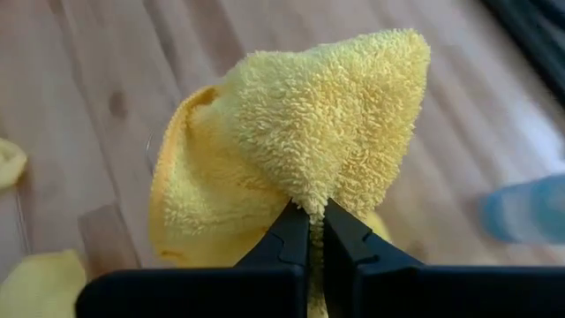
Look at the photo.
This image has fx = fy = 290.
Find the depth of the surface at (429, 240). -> 289 millimeters
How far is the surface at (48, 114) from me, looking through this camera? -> 301 millimeters
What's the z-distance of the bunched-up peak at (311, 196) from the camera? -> 94 millimeters
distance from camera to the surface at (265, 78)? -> 109 millimeters
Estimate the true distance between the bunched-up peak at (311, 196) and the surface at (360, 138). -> 32 millimeters
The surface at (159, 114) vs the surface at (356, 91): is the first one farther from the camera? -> Yes
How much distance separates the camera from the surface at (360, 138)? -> 108 millimeters
